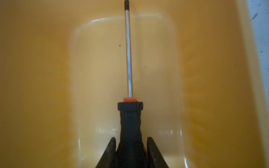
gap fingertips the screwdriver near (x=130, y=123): 2.5 cm
